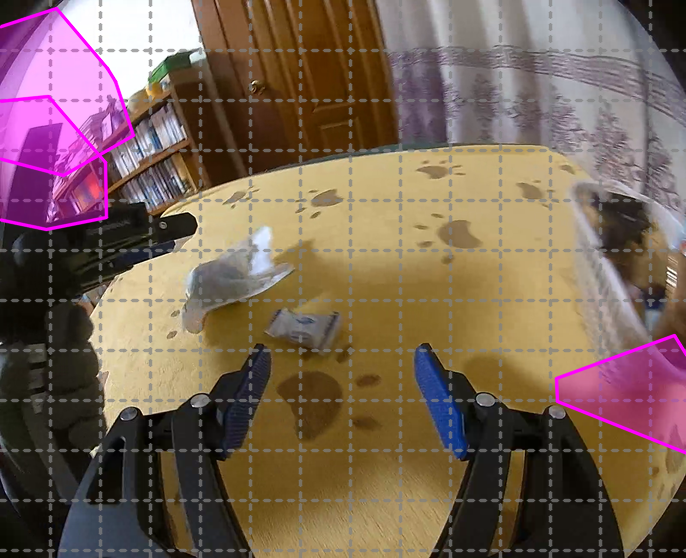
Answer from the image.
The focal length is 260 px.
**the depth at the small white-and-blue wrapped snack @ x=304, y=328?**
6.6 inches

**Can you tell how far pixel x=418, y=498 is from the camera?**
3.7 inches

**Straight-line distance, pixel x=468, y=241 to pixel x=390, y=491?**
7.9 inches

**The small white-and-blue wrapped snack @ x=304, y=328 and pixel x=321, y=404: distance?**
1.9 inches

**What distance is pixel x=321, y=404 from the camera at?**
5.7 inches

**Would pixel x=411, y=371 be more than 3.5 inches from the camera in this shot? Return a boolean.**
true

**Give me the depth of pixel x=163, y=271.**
11.6 inches

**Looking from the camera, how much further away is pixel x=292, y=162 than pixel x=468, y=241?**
38.6 inches

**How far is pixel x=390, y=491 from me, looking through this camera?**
4.0 inches

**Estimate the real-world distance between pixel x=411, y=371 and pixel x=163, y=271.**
12.8 inches

